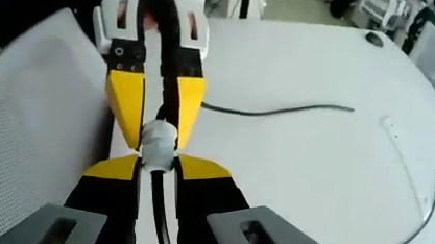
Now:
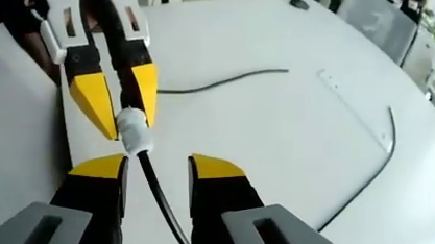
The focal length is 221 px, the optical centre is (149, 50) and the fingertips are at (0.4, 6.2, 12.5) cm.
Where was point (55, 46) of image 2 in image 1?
[101, 35]
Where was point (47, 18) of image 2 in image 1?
[100, 4]
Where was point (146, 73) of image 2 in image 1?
[192, 86]
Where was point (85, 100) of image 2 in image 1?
[115, 98]
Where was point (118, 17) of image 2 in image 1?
[178, 20]
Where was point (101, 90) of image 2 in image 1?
[136, 92]
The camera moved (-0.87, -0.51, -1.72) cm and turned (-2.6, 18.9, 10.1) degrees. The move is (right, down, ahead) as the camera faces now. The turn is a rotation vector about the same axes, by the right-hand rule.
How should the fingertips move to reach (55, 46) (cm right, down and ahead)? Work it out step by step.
In image 1: (101, 35)
Lens distortion: too large to triangulate
Estimated depth ≈ 13.6 cm
Right of the camera ≈ -6.2 cm
Down from the camera ≈ -0.3 cm
Offset = (right, down, depth) − fingertips = (-6.2, -0.3, 13.6) − (0.4, 6.2, 12.5) = (-6.6, -6.5, 1.1) cm
If I closed now, would that point be between the fingertips? no
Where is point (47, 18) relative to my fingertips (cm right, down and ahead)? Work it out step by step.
In image 1: (100, 4)
Lens distortion: too large to triangulate
Estimated depth ≈ 14.2 cm
Right of the camera ≈ -7.2 cm
Down from the camera ≈ -2.2 cm
Offset = (right, down, depth) − fingertips = (-7.2, -2.2, 14.2) − (0.4, 6.2, 12.5) = (-7.6, -8.4, 1.7) cm
If I closed now, would that point be between the fingertips? no
